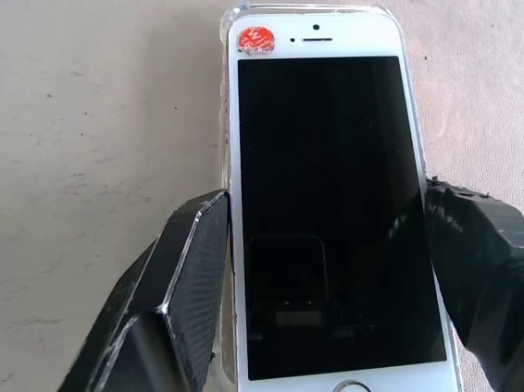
**To reach the white smartphone @ (340,309) starting at the orange sticker @ (255,40), which would be the wrong way to move in the image, right or left?**
left

**Using the usual image convention with the origin at the top-left corner, which has a greater row index: the white smartphone @ (340,309) or the orange sticker @ (255,40)?**
the white smartphone

**Trimming the picture strip by strip from its bottom, does the orange sticker @ (255,40) survive longer than the white smartphone @ (340,309)?**
yes

**Which way, left or right in the image, would the orange sticker @ (255,40) be shoved if the white smartphone @ (340,309) were pushed straight into it?**
left

